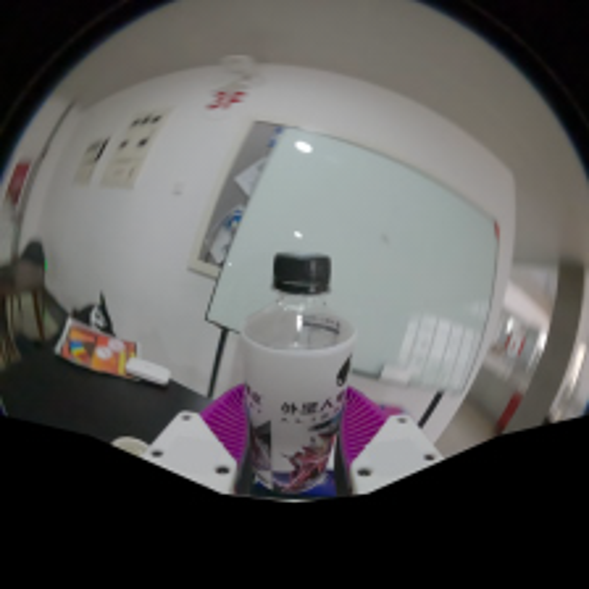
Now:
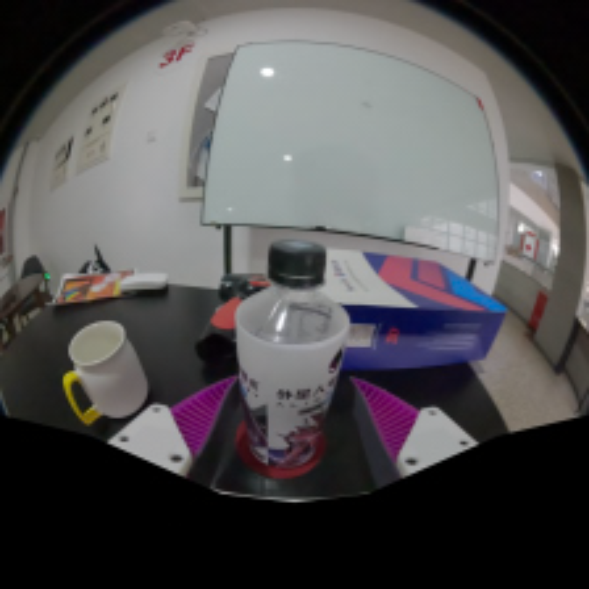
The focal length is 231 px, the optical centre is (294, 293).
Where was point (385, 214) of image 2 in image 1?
[370, 351]
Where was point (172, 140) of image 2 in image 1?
[196, 203]
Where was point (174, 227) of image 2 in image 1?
[176, 291]
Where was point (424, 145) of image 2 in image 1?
[426, 288]
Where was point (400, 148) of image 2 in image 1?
[402, 290]
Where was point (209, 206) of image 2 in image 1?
[215, 304]
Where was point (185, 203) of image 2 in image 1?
[192, 275]
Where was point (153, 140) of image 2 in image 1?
[179, 194]
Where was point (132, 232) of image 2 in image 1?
[136, 277]
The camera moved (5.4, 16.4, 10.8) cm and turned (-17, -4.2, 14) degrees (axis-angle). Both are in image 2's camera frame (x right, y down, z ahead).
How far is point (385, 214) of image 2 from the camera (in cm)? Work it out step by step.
Same point in image 1: (370, 351)
Lens distortion: too large to triangulate
Estimated depth ~ 70.6 cm
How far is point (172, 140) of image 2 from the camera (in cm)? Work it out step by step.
Same point in image 1: (196, 203)
Lens distortion: too large to triangulate
Estimated depth ~ 97.1 cm
